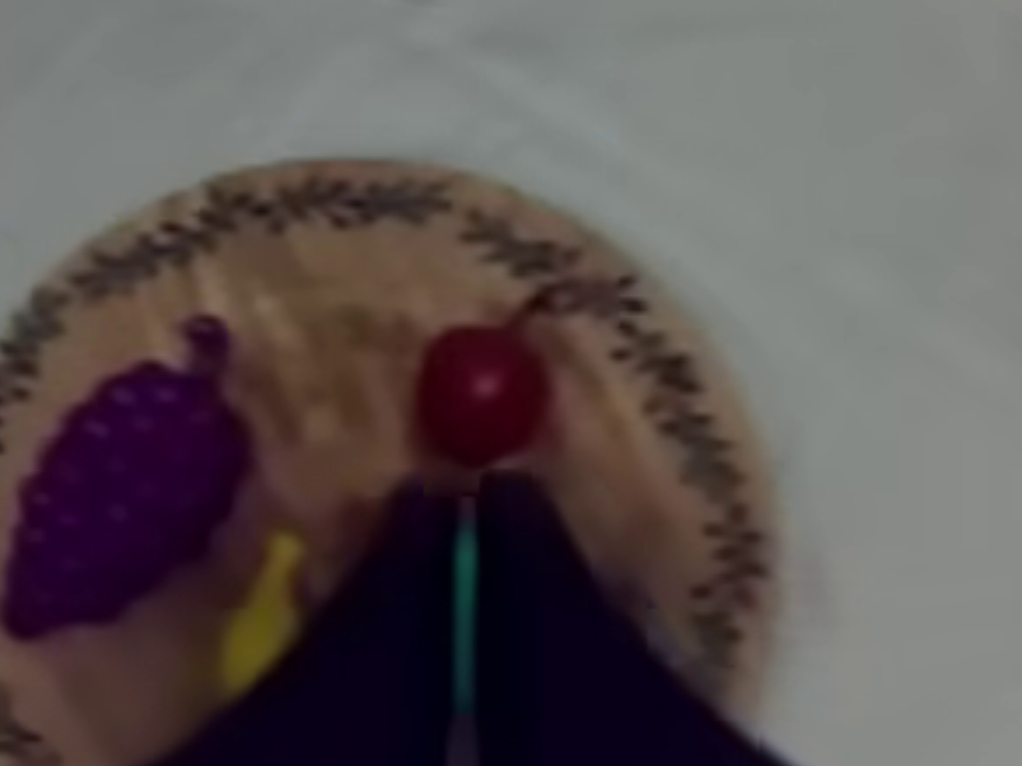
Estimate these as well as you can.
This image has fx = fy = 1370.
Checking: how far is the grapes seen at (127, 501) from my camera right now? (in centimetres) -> About 42.8cm
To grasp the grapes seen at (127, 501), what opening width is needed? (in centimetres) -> About 6.3cm
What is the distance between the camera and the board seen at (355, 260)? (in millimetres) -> About 508mm
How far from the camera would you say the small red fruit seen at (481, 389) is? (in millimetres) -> About 448mm
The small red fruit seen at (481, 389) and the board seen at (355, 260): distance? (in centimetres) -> About 8.7cm
